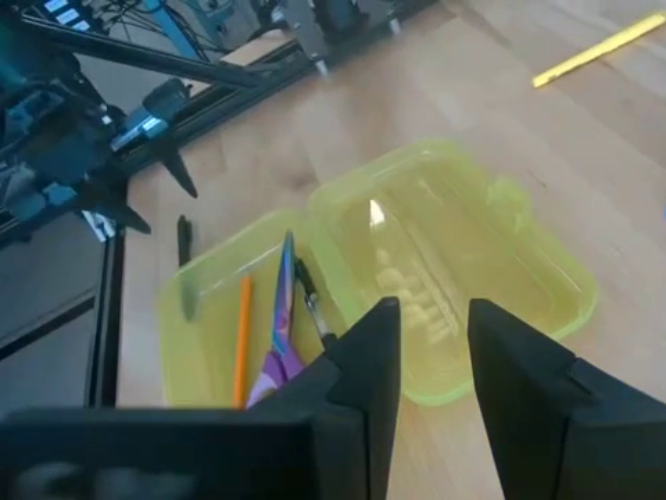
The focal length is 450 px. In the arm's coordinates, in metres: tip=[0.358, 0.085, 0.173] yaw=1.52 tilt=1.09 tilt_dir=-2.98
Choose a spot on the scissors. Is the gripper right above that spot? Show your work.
Scissors: pixel (282, 340)
Going straight down, the gripper lands at: (538, 482)
Gap right in the picture: about -0.163 m
Gap up in the picture: about 0.105 m
Picture right, in the arm's axes = (cos(yaw), sin(yaw)) = (cos(1.52), sin(1.52)) = (0.051, 0.999)
Picture up, in the arm's axes = (-sin(yaw), cos(yaw)) = (-0.999, 0.051)
Move = gap right * picture right + gap up * picture up = -0.163 * (0.051, 0.999) + 0.105 * (-0.999, 0.051) = (-0.113, -0.157) m
Goal = tip + move = (0.358, 0.085) + (-0.113, -0.157) = (0.245, -0.072) m
Length of the move = sqrt((-0.113)^2 + (-0.157)^2) = 0.193 m
Lined up (within 0.02 m)? 0.193 >= 0.02, so no
